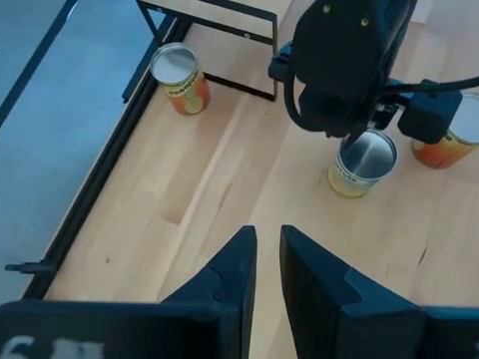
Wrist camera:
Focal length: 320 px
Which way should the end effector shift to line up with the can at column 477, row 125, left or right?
Right.
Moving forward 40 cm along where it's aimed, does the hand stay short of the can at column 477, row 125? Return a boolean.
False
